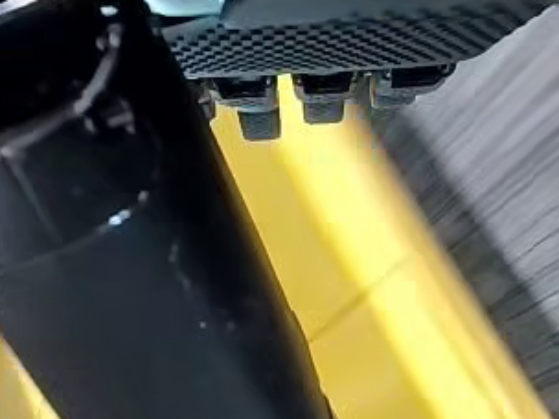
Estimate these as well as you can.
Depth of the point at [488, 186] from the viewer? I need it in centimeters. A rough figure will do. 79 cm
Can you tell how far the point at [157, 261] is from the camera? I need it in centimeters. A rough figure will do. 6 cm
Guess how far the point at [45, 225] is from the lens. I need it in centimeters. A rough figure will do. 5 cm
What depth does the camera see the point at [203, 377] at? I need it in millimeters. 64 mm
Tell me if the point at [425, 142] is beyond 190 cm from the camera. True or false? False
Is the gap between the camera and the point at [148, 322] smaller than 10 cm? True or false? True
